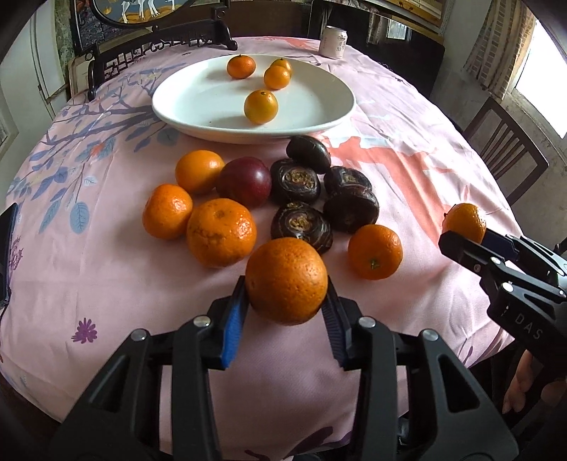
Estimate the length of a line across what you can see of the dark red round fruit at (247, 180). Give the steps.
True size ~ 3.8 cm
Edge pixels: (221, 170), (270, 190)
Size in the image = sqrt((270 - 221)**2 + (190 - 170)**2) = 53 px
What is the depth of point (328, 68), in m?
0.351
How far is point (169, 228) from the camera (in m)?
0.126
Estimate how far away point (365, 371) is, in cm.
5.5
